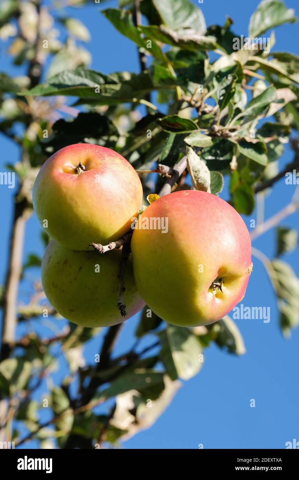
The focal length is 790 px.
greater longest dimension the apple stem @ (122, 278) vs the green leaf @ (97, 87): the green leaf
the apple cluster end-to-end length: 5.0in
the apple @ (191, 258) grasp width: 2.9in
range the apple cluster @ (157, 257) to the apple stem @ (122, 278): 1.1in
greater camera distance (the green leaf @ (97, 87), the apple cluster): the green leaf
